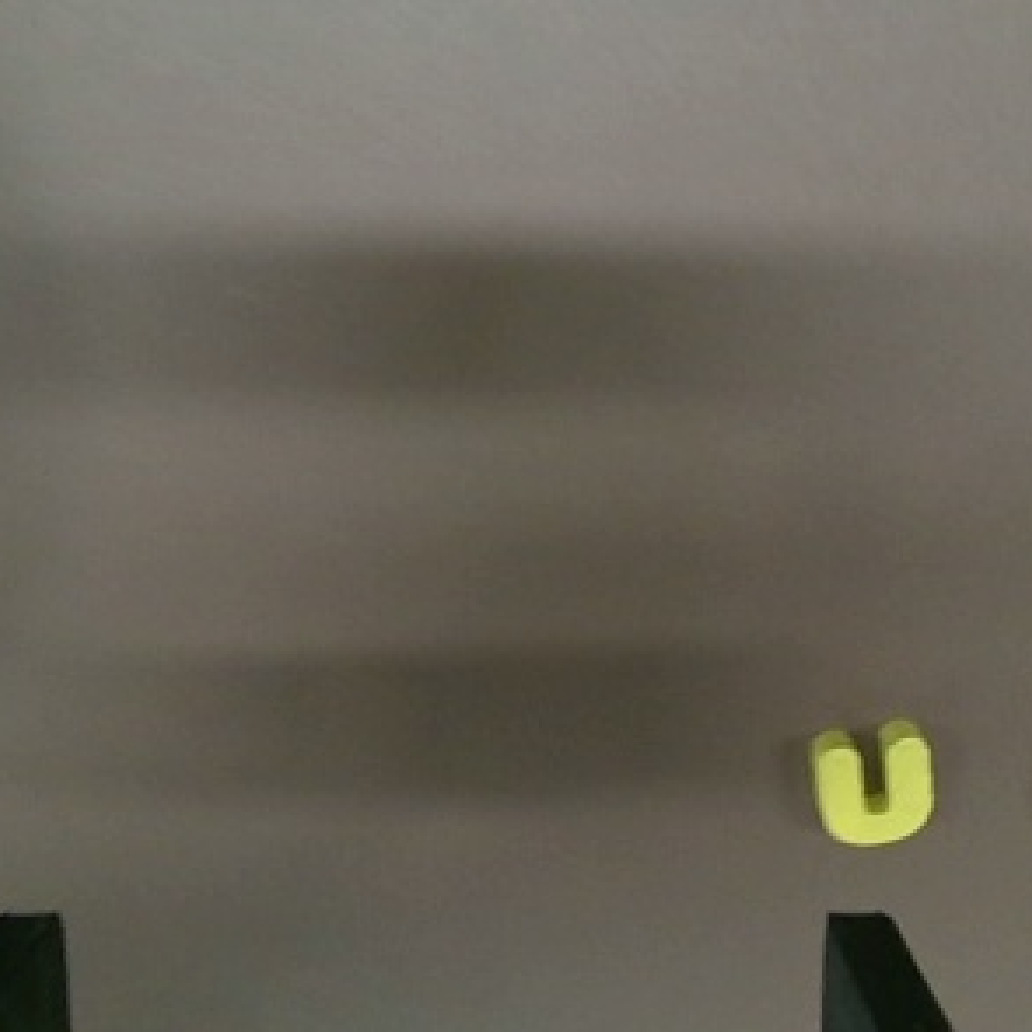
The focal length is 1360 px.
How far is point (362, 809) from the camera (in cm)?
28.8
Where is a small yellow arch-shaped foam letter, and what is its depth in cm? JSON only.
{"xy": [858, 813], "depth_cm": 28.4}
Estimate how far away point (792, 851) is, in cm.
29.4
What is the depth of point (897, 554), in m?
0.277
